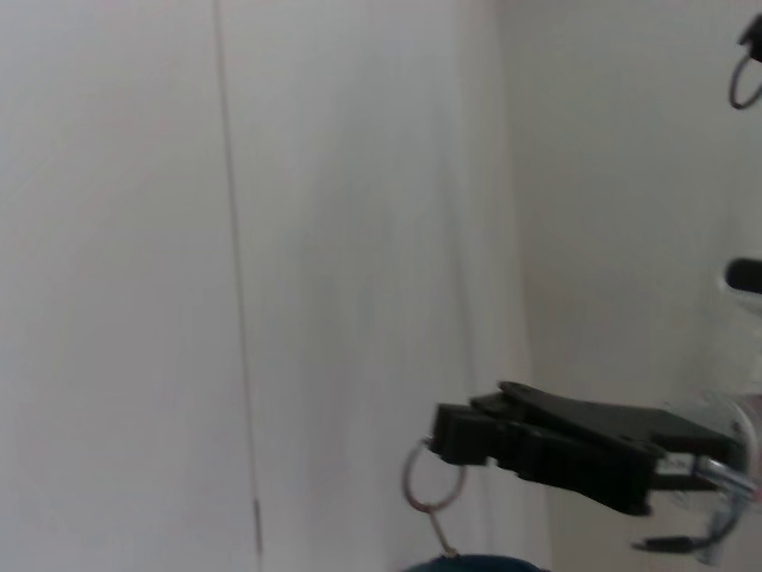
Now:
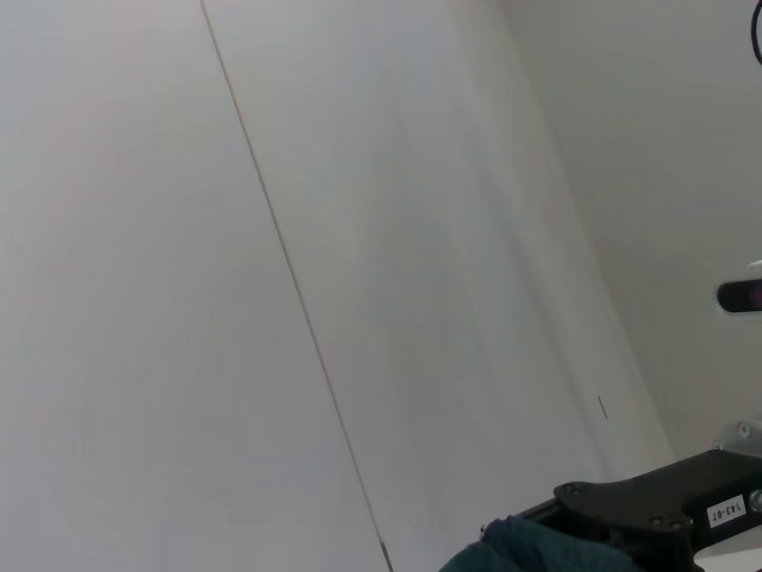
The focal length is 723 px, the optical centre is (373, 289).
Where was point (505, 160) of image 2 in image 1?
[461, 143]
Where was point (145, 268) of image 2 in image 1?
[66, 141]
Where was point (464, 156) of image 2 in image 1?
[425, 127]
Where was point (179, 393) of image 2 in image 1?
[72, 290]
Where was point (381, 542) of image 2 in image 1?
[255, 499]
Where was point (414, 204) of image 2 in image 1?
[367, 160]
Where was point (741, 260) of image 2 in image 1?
[653, 299]
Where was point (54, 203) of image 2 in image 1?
out of view
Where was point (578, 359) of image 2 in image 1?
[482, 357]
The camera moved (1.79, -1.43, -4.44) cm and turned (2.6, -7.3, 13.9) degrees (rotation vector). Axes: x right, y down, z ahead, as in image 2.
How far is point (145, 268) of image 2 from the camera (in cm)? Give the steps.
Same point in image 1: (66, 141)
Lens distortion: small
Without the rotation = (66, 141) rotated by (-2.6, 7.3, -13.9) degrees = (149, 244)
Parallax in y = 244 - 268 = -24 px
Pixels from centre = 244 - 289 = -45 px
Depth = (focal length * move down - pixels from centre * move ahead) / parallax = (723 * (-1.43) - (-45) * (-4.44)) / (-24) = (-1033.89 - 199.8) / (-24) = -1233.69 / (-24) = 51.4 cm
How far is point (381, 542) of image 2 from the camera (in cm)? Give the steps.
Same point in image 1: (255, 499)
Lens distortion: small
Without the rotation = (255, 499) rotated by (-2.6, 7.3, -13.9) degrees = (404, 544)
Parallax in x = 404 - 381 = 23 px
Pixels from centre = 404 - 373 = 31 px
Depth = (focal length * move right - pixels from centre * move ahead) / parallax = (723 * 1.79 - 31 * (-4.44)) / 23 = (1294.17 - (-137.64)) / 23 = 1431.81 / 23 = 62.3 cm
